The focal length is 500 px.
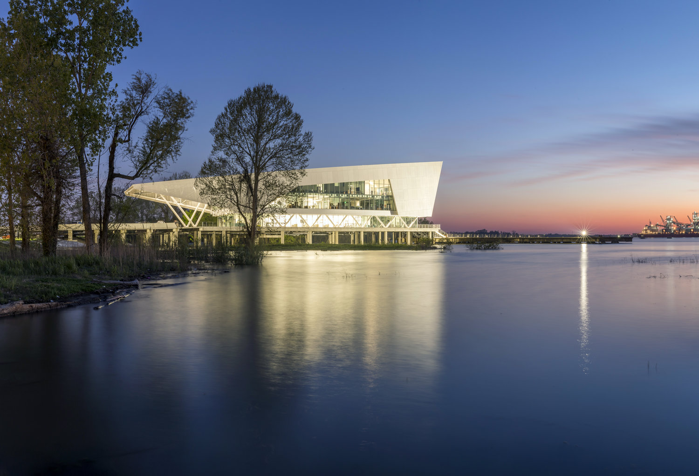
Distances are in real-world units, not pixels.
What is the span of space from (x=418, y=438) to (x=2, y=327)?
950 centimetres

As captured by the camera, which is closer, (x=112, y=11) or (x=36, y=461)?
(x=36, y=461)

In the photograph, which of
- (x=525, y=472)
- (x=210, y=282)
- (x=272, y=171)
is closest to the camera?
(x=525, y=472)

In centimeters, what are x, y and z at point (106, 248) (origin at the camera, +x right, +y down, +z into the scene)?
(-1088, 47, 2242)

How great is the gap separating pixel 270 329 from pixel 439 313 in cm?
473

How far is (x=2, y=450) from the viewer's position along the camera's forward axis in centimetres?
441

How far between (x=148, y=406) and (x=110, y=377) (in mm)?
1587

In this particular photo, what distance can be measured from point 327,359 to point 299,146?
32050mm

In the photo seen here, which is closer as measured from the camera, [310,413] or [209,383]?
[310,413]

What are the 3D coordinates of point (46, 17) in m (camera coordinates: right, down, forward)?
(-13.32, -9.69, 22.08)

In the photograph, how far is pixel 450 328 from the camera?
10.8m

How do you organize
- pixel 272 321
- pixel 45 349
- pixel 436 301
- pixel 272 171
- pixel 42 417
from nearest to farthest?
pixel 42 417 → pixel 45 349 → pixel 272 321 → pixel 436 301 → pixel 272 171

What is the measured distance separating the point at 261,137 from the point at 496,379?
33.9m

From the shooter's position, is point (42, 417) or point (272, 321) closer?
point (42, 417)

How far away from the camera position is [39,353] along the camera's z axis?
8.06 m

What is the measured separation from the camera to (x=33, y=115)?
60.7ft

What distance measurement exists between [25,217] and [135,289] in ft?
25.6

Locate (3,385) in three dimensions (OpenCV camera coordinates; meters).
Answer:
(-4.34, 1.86, 6.29)

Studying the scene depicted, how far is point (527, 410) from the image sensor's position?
214 inches

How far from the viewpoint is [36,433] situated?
4781 millimetres

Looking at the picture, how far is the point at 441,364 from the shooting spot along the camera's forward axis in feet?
24.7

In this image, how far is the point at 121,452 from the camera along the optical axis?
4.39 meters

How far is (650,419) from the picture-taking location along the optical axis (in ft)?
17.2
